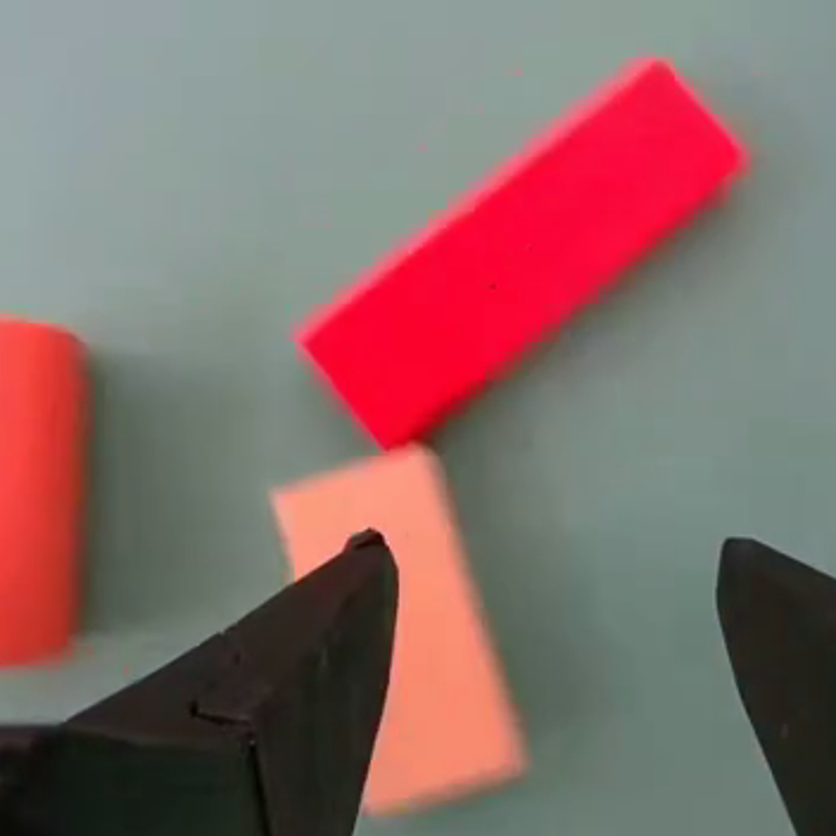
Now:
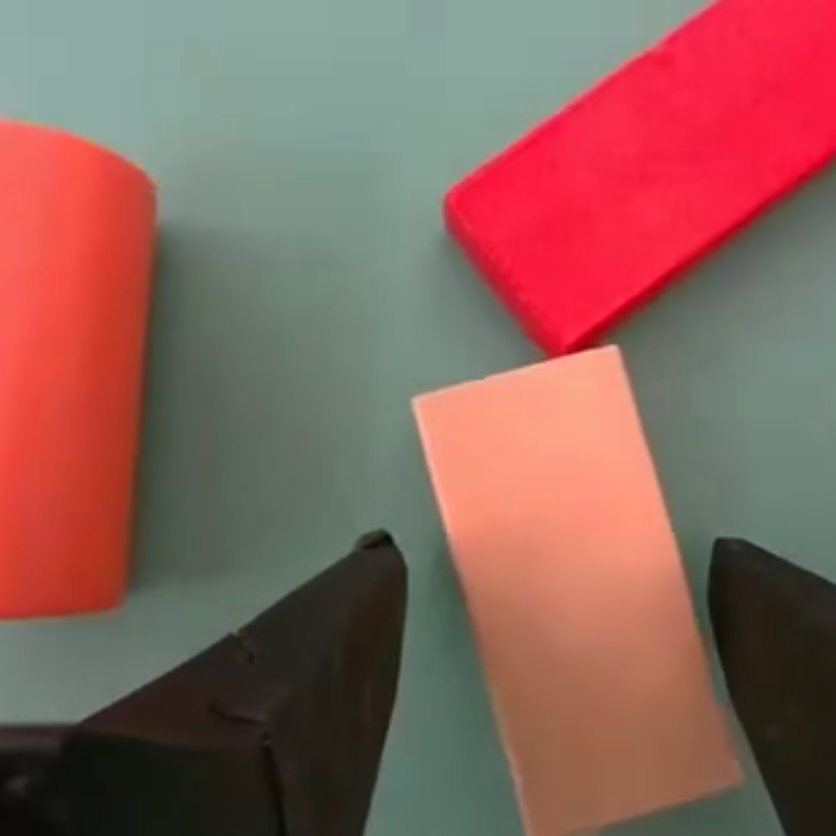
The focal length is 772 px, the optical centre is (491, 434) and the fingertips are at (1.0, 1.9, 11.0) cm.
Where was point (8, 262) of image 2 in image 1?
out of view
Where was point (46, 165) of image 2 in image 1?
[0, 346]
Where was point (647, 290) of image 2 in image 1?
[458, 398]
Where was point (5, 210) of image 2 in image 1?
out of view
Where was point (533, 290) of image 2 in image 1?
[363, 407]
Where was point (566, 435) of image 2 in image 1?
[388, 516]
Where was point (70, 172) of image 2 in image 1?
[18, 349]
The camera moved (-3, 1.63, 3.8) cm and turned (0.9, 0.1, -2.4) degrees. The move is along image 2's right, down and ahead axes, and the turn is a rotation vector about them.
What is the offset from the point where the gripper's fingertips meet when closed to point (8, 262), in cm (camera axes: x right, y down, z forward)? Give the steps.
Same point in image 1: out of view, so can't triangulate
Estimated depth: about 9.6 cm
Right of the camera = (x - centre x) * depth / focal length = (8 - 491) * 9.6 / 772 = -6.0 cm
Down from the camera = (y - centre y) * depth / focal length = (262 - 434) * 9.6 / 772 = -2.1 cm
From the fingertips = (right, down, depth) - fingertips = (-6.0, -2.1, 9.6) - (1.0, 1.9, 11.0) = (-7.0, -4.0, -1.4) cm
Between the fingers? no
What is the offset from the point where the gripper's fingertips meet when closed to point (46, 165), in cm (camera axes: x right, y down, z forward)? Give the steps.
Same point in image 1: (0, 346)
Lens distortion: small
Without the rotation = (0, 346) rotated by (-0.9, -0.1, 2.4) degrees = (3, 338)
Disparity in y = 338 - 165 = 173 px
Pixels from centre = 338 - 434 = -96 px
Depth = (focal length * move down - pixels from centre * move ahead) / disparity = (772 * 1.63 - (-96) * 3.8) / 173 = (1258.36 - (-364.8)) / 173 = 1623.16 / 173 = 9.4 cm
Right of the camera = (x - centre x) * depth / focal length = (46 - 491) * 9.4 / 772 = -5.4 cm
Down from the camera = (y - centre y) * depth / focal length = (165 - 434) * 9.4 / 772 = -3.3 cm
From the fingertips = (right, down, depth) - fingertips = (-5.4, -3.3, 9.4) - (1.0, 1.9, 11.0) = (-6.4, -5.2, -1.6) cm
Between the fingers? no
